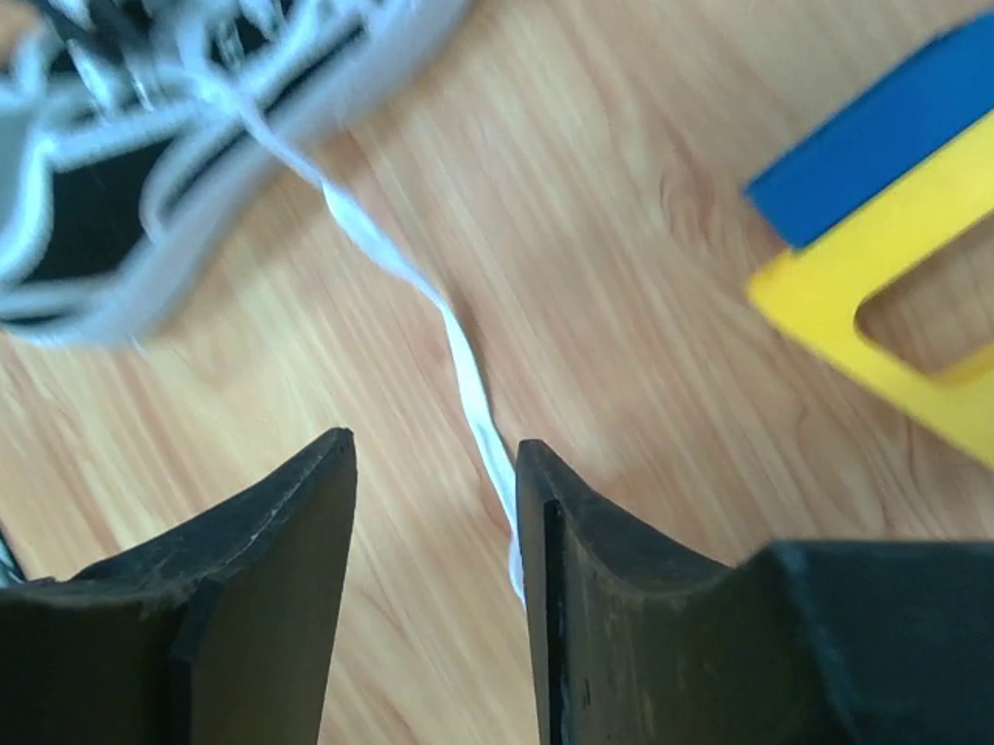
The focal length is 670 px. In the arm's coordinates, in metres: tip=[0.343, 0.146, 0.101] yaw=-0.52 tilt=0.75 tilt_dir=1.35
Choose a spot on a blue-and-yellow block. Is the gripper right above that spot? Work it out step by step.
Blue-and-yellow block: at (985, 402)
Spot straight below the gripper: (515, 378)
Offset right in the picture ≈ 0.131 m
Offset up in the picture ≈ 0.003 m
Picture right, in the arm's axes = (cos(yaw), sin(yaw)) = (cos(-0.52), sin(-0.52)) = (0.868, -0.497)
Picture up, in the arm's axes = (-sin(yaw), cos(yaw)) = (0.497, 0.868)
Move = offset right × picture right + offset up × picture up = 0.131 × (0.868, -0.497) + 0.003 × (0.497, 0.868) = (0.115, -0.063) m
New position = tip + move = (0.343, 0.146) + (0.115, -0.063) = (0.458, 0.083) m
Distance to move = √(0.115² + (-0.063)²) = 0.131 m
Lined up (within 0.02 m)? 0.131 ≥ 0.02, so no
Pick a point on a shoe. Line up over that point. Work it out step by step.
Shoe: at (79, 171)
Spot straight below the gripper: (515, 378)
Offset right in the picture ≈ -0.120 m
Offset up in the picture ≈ 0.070 m
Picture right, in the arm's axes = (cos(yaw), sin(yaw)) = (cos(-0.52), sin(-0.52)) = (0.868, -0.497)
Picture up, in the arm's axes = (-sin(yaw), cos(yaw)) = (0.497, 0.868)
Move = offset right × picture right + offset up × picture up = -0.120 × (0.868, -0.497) + 0.070 × (0.497, 0.868) = (-0.069, 0.120) m
New position = tip + move = (0.343, 0.146) + (-0.069, 0.120) = (0.274, 0.266) m
Distance to move = √((-0.069)² + 0.120²) = 0.138 m
Lined up before moving (within 0.02 m)? 0.138 ≥ 0.02, so no
